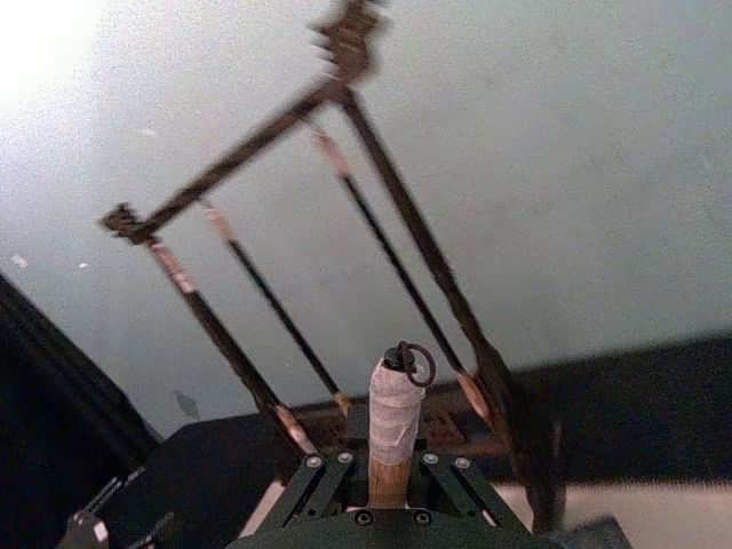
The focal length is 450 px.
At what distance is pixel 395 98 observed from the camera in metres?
0.407

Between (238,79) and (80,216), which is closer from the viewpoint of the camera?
(238,79)

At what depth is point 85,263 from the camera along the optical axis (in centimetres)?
77.1

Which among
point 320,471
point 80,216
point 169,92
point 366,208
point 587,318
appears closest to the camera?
point 320,471

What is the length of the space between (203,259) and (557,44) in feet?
1.651

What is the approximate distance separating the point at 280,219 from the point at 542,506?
0.391m

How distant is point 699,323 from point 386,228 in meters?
0.302

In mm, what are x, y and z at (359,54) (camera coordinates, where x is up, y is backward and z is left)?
(116, -236, 2)

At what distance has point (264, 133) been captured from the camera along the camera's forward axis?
0.279 meters

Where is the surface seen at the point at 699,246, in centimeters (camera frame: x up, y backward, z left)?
(2.3, -36.7, -27.6)

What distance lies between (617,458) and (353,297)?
0.317 meters

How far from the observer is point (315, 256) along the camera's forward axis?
547mm

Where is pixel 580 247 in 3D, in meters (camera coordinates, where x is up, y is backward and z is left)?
(0.025, -0.408, -0.197)

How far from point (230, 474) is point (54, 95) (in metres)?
0.570

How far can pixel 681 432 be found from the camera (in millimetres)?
333

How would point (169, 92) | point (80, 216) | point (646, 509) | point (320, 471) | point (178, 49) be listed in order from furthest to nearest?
point (80, 216), point (169, 92), point (178, 49), point (646, 509), point (320, 471)

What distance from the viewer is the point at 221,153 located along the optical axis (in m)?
0.521

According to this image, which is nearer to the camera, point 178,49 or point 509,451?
point 509,451

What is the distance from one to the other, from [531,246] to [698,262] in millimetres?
133

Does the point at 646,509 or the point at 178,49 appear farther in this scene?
the point at 178,49

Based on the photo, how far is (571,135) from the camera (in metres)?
0.363

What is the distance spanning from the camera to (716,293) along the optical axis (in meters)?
0.379

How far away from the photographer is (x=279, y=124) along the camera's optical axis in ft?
0.885
